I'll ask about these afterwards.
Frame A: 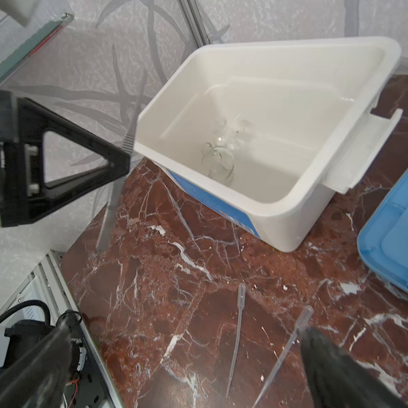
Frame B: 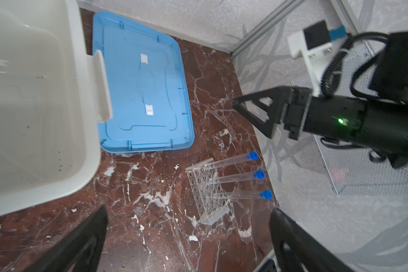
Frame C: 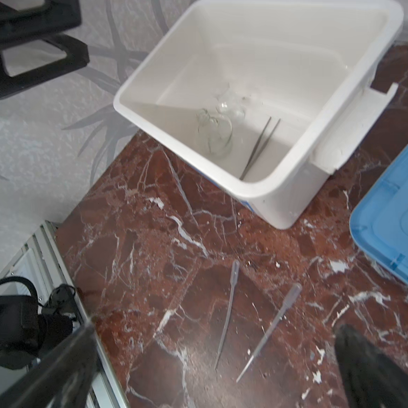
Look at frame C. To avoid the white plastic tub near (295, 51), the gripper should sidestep left.
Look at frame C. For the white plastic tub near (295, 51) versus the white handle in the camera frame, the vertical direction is up.
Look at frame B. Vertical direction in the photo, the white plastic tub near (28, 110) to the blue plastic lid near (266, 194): down.
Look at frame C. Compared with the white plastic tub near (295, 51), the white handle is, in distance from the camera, closer.
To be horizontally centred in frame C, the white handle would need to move left.
